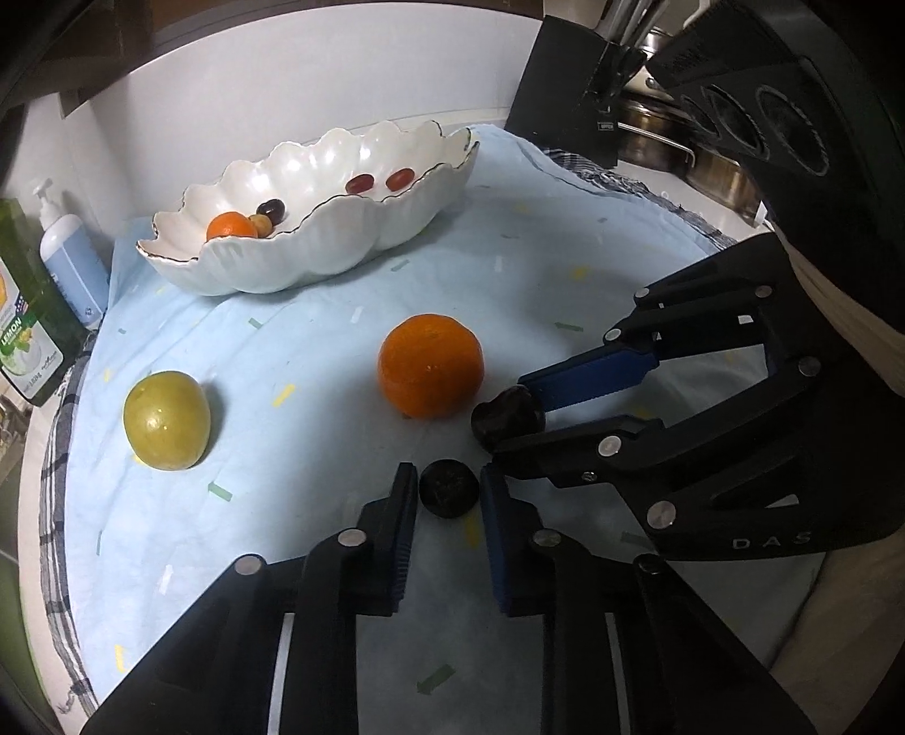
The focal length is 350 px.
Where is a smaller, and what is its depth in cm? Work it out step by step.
Pixel: (449, 487)
Opposite edges: (449, 459), (449, 519)
Size in the image = 519 - 459 = 60 px
Actual size: about 2.2 cm
Distance from the camera = focal length * actual size / size in the image = 350 * 2.2 / 60 = 12.8 cm
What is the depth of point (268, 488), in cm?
12.9
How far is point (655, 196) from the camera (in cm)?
33.1
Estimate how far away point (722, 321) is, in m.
0.092
